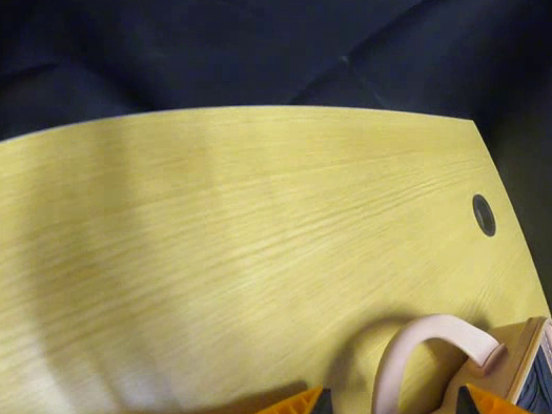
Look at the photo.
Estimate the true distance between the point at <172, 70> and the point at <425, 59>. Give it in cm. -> 39.4 centimetres
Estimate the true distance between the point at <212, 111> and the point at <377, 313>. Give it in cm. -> 15.7 centimetres
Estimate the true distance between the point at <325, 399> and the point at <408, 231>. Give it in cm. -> 15.1 centimetres
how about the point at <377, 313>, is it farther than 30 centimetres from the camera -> no
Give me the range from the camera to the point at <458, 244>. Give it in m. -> 0.257 metres
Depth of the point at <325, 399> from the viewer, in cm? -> 11.3 centimetres
